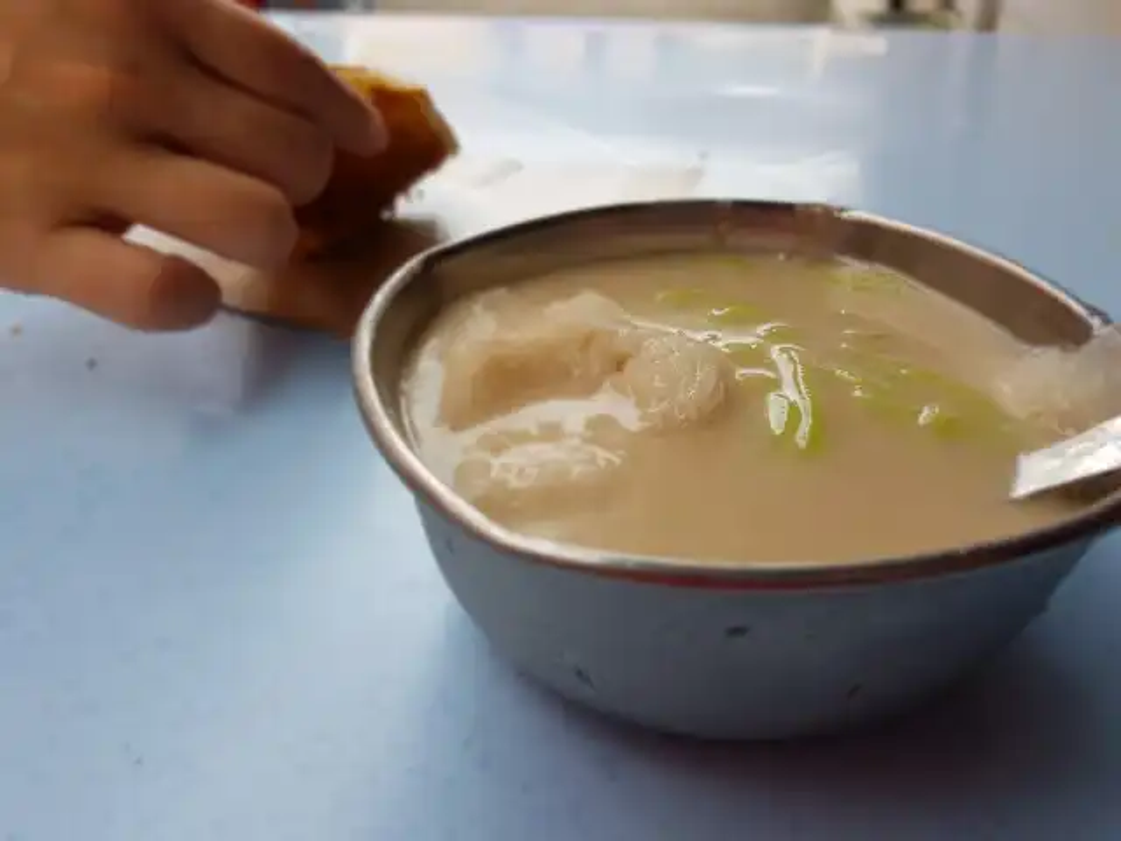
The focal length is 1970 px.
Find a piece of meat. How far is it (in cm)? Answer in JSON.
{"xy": [529, 356], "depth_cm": 33.7}
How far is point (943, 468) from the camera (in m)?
0.316
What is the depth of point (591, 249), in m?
0.381
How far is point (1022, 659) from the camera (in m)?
0.325
